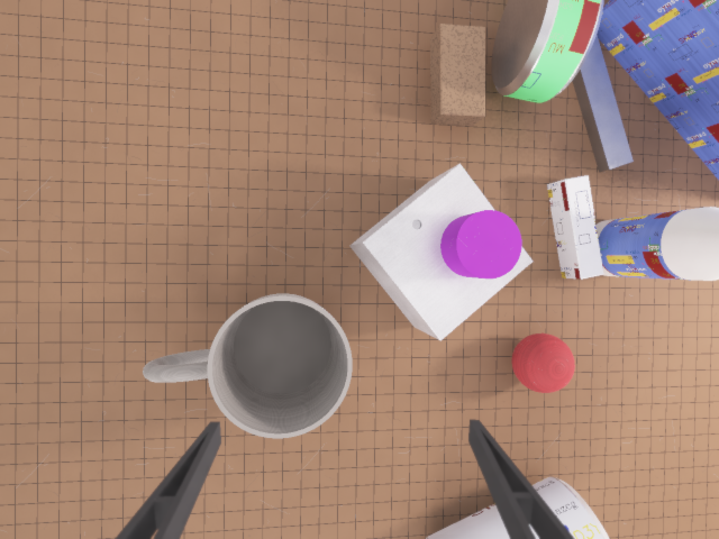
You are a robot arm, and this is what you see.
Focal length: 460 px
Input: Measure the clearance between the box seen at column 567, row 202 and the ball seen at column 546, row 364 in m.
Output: 0.046
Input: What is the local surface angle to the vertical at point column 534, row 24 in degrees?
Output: 0
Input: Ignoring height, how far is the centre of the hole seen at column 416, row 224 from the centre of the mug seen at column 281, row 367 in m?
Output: 0.115
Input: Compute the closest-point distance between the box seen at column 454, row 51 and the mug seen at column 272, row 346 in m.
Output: 0.156
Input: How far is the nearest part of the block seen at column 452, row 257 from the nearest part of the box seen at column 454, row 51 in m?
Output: 0.042
